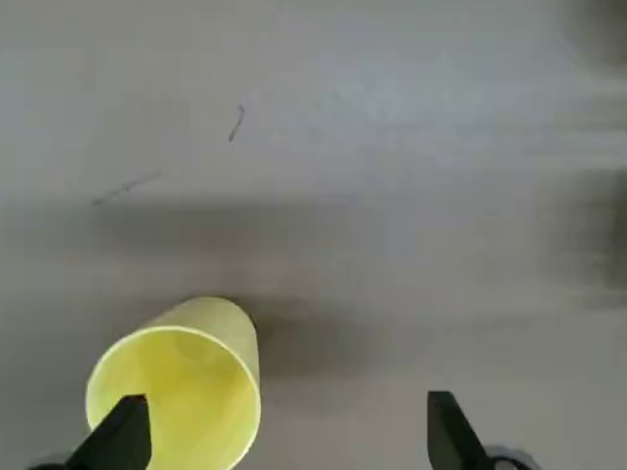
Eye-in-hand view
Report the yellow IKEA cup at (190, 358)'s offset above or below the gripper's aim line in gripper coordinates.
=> 3.8cm down
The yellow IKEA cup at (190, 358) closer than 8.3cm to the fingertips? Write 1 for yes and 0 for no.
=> 0
